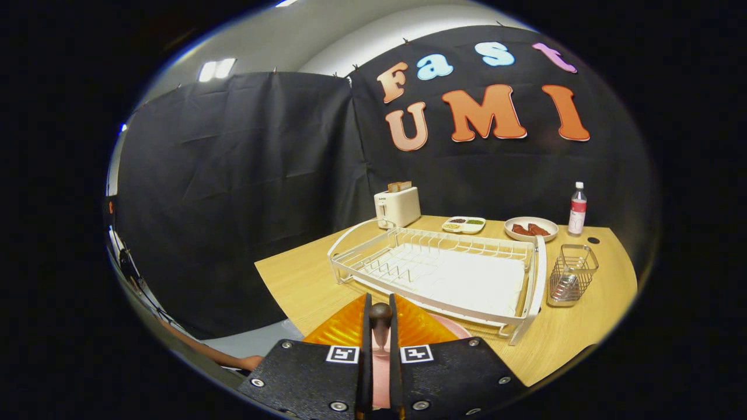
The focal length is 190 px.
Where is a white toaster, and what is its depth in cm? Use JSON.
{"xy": [398, 205], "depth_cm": 69.5}
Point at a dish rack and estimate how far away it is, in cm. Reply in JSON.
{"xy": [465, 276], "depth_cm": 36.4}
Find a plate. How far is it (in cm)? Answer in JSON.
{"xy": [457, 228], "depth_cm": 62.9}
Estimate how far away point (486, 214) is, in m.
0.739
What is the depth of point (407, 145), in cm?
93.2
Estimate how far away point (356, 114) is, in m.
1.112
